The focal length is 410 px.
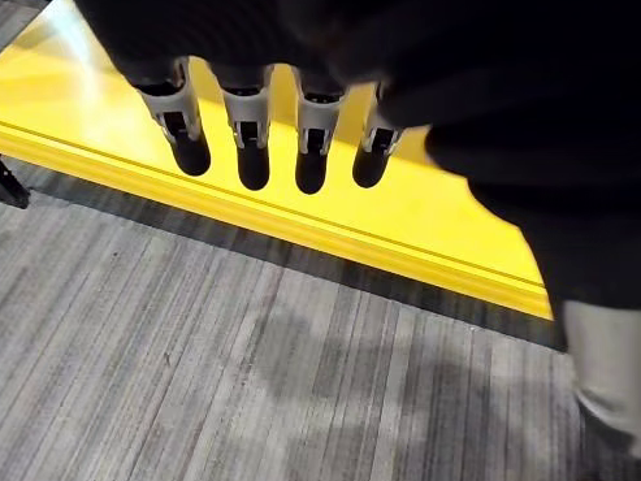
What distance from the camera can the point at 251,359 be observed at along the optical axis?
0.58 m

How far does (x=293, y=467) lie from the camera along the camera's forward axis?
1.733ft

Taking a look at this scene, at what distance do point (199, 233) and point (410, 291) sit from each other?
0.36 meters

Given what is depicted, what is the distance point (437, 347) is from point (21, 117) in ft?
2.10

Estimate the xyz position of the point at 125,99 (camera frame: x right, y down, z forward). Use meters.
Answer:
(-0.250, -0.180, 0.519)

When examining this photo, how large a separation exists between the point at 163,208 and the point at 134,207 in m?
0.05

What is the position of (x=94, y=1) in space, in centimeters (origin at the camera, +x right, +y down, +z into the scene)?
(-3.9, -4.1, 7.0)

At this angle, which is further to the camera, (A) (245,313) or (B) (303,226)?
(A) (245,313)

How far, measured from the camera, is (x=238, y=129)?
0.16 m

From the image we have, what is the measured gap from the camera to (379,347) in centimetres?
60.8

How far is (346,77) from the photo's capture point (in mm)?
78

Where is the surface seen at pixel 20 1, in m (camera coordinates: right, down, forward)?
(-0.662, -0.526, 0.890)

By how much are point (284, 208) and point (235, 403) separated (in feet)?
0.94

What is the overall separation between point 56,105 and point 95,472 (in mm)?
474

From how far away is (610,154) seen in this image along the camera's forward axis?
0.232 ft

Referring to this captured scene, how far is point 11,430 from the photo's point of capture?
512 millimetres

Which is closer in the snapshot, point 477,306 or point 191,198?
point 191,198

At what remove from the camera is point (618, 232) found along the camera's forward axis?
0.07 metres

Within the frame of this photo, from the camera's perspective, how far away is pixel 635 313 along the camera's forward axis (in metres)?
0.07

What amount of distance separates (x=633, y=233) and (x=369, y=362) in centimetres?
56.3
